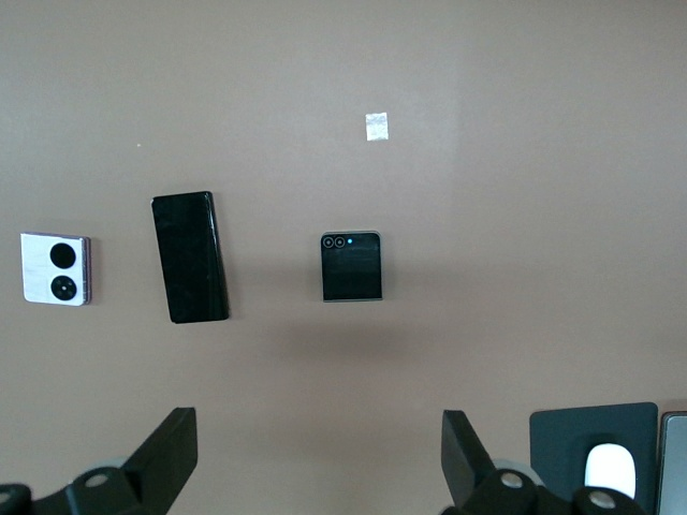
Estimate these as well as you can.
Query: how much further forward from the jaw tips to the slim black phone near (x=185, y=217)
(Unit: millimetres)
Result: 337 mm.
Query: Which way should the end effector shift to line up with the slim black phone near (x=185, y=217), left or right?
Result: Left.
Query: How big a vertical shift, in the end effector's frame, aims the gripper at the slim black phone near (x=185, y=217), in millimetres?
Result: Up: 86 mm.
